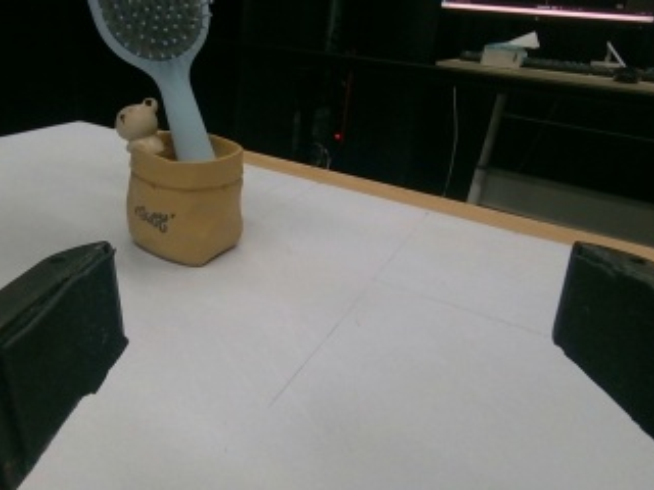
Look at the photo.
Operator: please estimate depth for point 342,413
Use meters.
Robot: 0.21
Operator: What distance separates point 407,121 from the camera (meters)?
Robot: 1.63
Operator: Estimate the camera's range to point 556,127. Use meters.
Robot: 1.54
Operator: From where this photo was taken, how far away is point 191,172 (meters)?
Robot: 0.28
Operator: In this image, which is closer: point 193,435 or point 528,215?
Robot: point 193,435
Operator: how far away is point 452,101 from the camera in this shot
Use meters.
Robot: 1.63
